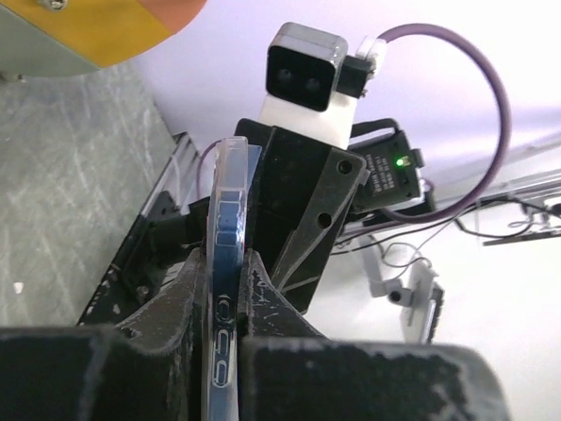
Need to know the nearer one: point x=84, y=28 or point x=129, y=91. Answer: It's point x=84, y=28.
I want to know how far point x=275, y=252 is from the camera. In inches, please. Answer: Roughly 10.0 inches.
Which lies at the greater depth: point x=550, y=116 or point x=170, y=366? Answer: It would be point x=550, y=116.
